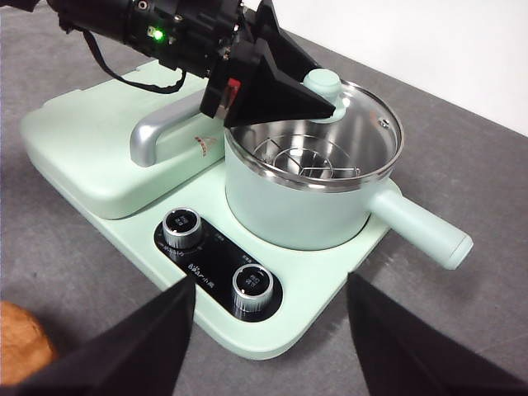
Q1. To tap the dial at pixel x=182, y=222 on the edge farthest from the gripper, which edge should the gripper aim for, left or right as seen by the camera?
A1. Left.

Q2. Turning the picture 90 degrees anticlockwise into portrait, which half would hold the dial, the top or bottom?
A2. Bottom.

